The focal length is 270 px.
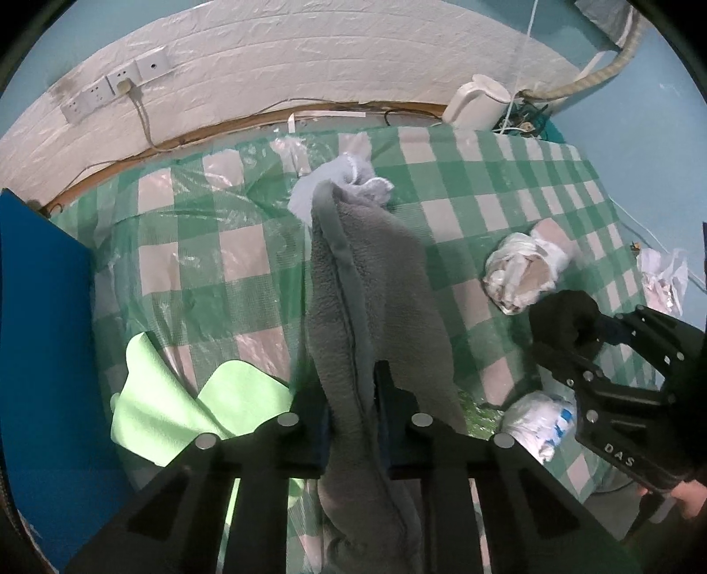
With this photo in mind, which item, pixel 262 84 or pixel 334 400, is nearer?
pixel 334 400

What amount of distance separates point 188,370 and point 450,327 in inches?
6.92

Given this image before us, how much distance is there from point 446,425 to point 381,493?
1.83 inches

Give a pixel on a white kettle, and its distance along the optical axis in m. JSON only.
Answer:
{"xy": [477, 102], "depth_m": 0.496}

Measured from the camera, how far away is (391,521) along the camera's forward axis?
0.086m

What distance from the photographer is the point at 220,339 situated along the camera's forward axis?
5.75 inches

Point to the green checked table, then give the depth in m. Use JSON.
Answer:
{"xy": [508, 186], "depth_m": 0.222}

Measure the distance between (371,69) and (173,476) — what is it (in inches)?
32.37

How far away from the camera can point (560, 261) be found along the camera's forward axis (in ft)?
0.572

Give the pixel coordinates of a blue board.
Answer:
[40, 331]

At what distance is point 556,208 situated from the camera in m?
0.236

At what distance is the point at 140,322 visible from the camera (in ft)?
0.420

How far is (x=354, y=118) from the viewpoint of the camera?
0.673 meters

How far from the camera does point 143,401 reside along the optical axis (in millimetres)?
111

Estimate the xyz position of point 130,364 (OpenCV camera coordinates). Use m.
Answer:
(-0.131, 0.039, 0.117)

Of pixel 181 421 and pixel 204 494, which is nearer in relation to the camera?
pixel 204 494

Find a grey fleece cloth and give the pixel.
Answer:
[371, 274]

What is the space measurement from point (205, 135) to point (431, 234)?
0.738 metres

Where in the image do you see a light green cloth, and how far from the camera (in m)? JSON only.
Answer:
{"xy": [177, 398], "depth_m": 0.121}

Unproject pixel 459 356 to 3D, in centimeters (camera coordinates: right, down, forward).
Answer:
(7.7, 4.2, 18.2)

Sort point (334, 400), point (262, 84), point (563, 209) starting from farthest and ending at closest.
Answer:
point (262, 84), point (563, 209), point (334, 400)

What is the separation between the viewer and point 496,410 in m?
0.173

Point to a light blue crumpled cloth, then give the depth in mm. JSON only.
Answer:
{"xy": [358, 177], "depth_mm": 131}
